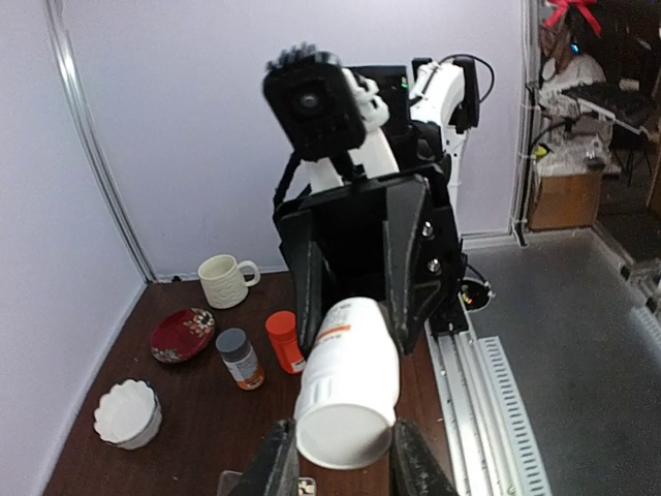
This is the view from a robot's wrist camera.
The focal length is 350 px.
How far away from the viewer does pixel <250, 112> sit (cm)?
67.9 cm

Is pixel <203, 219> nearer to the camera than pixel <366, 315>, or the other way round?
pixel <366, 315>

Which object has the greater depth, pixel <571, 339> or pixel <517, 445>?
pixel <571, 339>

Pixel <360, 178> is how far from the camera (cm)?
18.9 cm

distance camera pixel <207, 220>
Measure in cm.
83.5 cm

